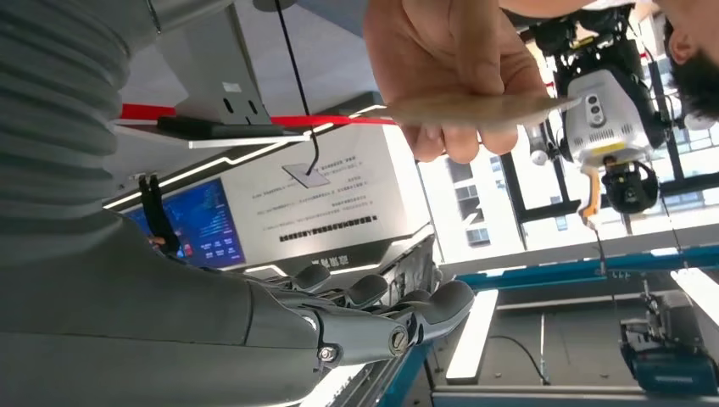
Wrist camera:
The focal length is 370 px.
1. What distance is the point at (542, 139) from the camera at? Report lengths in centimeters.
That's 158.8 cm.
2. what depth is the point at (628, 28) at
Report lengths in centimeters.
It's about 137.1 cm away.
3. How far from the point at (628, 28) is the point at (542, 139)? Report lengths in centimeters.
About 49.2 cm.
